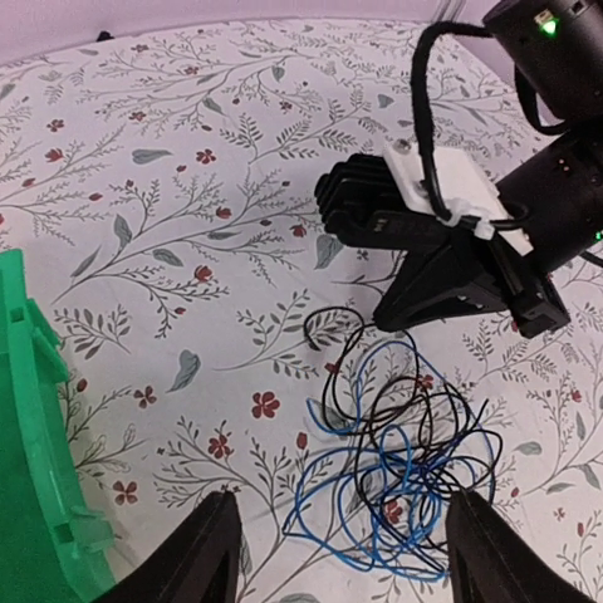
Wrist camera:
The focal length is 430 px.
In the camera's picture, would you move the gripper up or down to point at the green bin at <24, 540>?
down
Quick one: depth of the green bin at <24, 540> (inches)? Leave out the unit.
6.0
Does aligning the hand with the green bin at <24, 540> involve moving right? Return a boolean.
false
